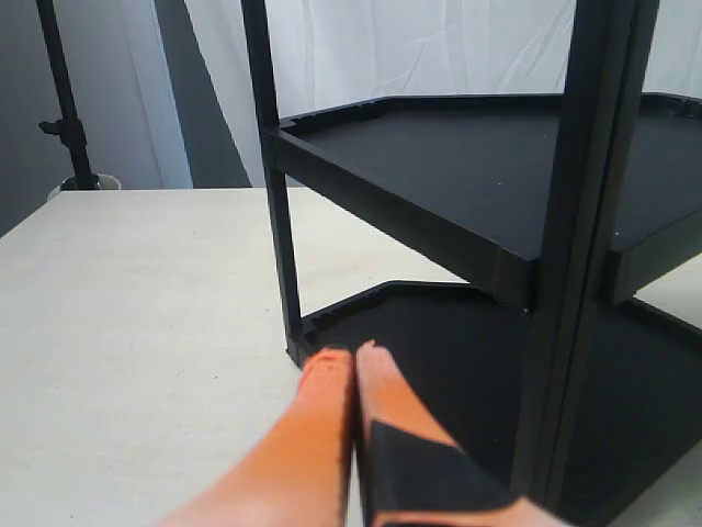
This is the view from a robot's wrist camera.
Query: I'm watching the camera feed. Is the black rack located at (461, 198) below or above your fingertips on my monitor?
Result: above
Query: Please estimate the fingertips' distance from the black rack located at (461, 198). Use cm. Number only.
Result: 14
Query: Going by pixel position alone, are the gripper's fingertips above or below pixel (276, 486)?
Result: above
